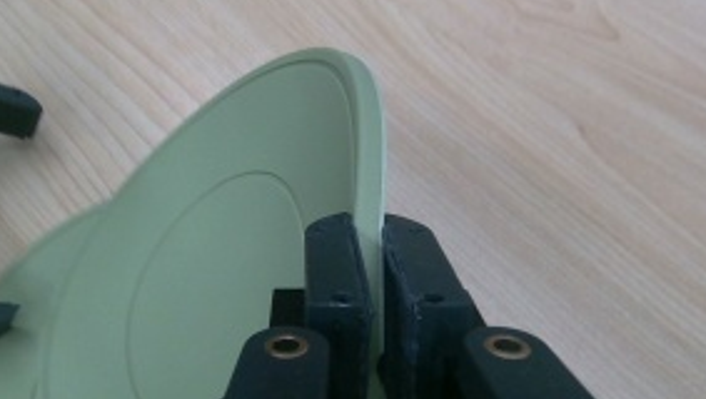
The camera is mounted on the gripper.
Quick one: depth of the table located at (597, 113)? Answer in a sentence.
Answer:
The table located at (597, 113) appears at a camera distance of 23cm.
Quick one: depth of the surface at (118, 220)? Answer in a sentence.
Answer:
The surface at (118, 220) appears at a camera distance of 21cm.
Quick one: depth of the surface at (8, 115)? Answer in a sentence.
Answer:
The surface at (8, 115) appears at a camera distance of 23cm.
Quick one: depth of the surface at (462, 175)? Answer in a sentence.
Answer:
The surface at (462, 175) appears at a camera distance of 22cm.
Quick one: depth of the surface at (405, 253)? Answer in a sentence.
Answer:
The surface at (405, 253) appears at a camera distance of 9cm.
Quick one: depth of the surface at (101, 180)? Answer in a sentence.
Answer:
The surface at (101, 180) appears at a camera distance of 23cm.
